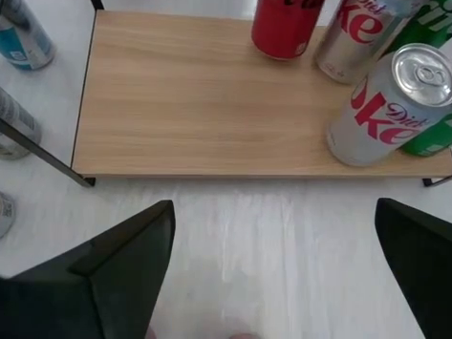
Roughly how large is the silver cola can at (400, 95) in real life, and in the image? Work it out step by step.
Actual size ≈ 12.2 cm
Endpoints: (328, 144), (451, 62)
Size in the image = √((451 - 328)² + (144 - 62)²) = 148 px
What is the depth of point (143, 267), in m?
0.081
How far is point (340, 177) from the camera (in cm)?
31.8
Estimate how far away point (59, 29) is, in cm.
38.7
